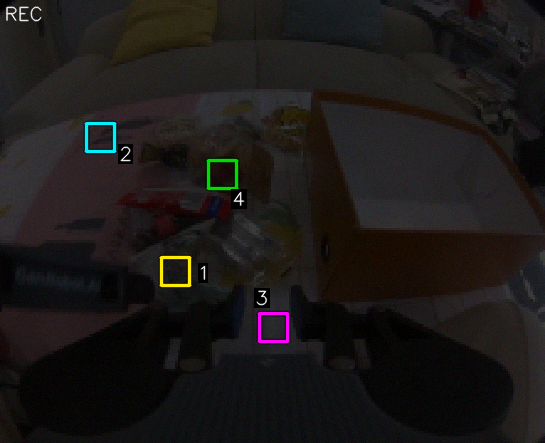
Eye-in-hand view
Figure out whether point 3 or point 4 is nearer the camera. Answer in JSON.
{"answer": "point 3"}

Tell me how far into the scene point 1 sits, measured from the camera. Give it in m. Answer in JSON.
{"answer_m": 0.179}

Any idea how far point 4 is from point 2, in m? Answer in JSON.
{"answer_m": 0.338}

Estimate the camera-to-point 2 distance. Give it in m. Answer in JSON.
{"answer_m": 0.409}

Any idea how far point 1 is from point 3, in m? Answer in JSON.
{"answer_m": 0.100}

